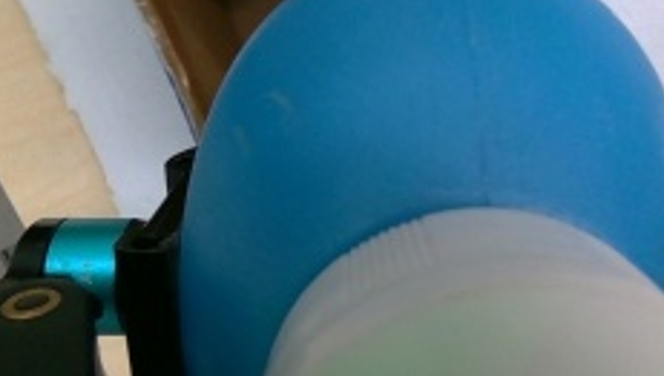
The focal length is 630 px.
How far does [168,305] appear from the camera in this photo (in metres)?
0.098

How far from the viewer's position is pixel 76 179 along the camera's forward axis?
0.455 metres

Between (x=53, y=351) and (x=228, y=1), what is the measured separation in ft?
1.150

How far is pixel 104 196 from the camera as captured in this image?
0.458 meters

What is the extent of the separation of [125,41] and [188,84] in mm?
189

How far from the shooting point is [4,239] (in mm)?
1189

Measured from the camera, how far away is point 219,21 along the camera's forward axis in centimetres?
36.5

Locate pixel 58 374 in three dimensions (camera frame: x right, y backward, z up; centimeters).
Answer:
(-3.1, -7.3, -2.1)

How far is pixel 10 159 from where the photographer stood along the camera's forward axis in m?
0.454

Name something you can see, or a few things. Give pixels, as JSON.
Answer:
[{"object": "bottle", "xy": [429, 119]}]

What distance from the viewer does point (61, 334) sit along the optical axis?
0.079 metres

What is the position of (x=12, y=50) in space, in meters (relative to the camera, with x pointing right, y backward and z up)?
(-0.218, -0.429, 0.095)

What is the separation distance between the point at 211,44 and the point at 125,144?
0.151 m

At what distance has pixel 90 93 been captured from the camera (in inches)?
17.01
